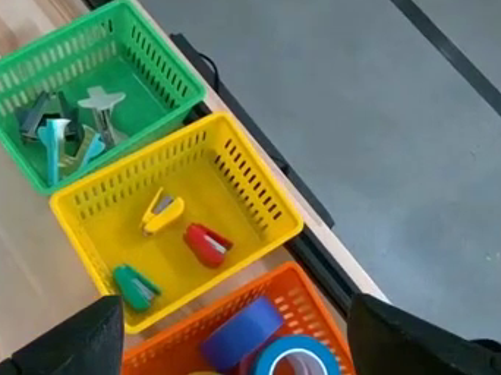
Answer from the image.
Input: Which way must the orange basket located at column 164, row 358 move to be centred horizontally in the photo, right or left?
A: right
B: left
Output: A
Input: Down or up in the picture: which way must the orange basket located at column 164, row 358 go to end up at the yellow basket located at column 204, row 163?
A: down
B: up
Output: B
